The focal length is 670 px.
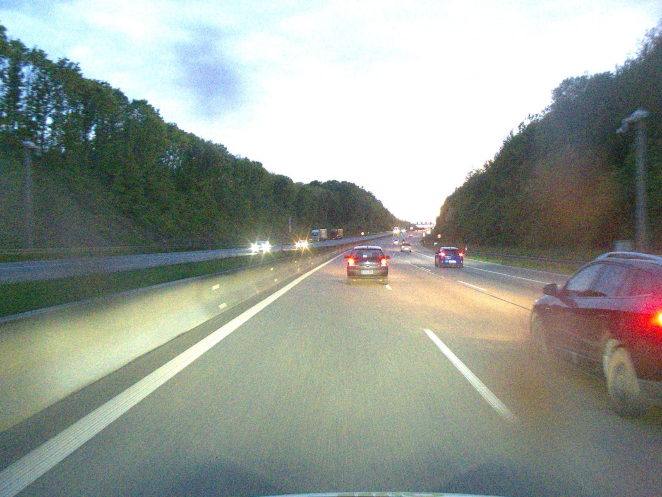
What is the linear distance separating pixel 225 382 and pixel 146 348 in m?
2.11

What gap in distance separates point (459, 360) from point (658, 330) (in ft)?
12.5

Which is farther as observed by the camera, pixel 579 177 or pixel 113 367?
pixel 579 177

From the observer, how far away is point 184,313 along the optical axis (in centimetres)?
1183

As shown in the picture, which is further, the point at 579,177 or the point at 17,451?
the point at 579,177

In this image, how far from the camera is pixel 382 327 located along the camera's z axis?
40.7 feet

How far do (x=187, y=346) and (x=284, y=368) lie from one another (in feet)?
7.21

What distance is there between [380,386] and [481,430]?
181 cm

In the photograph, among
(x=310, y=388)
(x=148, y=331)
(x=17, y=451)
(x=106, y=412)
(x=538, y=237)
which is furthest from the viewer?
(x=538, y=237)

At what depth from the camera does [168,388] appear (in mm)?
7041

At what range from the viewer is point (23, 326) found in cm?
611

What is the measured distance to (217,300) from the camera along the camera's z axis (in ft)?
48.3

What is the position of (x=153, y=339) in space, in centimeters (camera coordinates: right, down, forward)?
(-252, 123, 957)

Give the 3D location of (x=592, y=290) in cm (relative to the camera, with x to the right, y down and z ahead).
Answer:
(272, 42, 686)

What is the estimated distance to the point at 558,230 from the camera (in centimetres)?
7456

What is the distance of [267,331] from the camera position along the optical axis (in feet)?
38.0

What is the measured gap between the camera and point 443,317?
14.2 m

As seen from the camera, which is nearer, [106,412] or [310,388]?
[106,412]

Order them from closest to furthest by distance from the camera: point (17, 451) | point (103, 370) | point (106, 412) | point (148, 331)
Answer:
point (17, 451)
point (106, 412)
point (103, 370)
point (148, 331)

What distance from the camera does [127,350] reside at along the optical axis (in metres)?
8.49

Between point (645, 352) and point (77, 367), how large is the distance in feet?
18.1

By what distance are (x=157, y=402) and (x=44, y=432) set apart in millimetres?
1188

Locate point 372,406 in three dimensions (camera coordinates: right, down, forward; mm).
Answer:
(403, 1429, 6363)
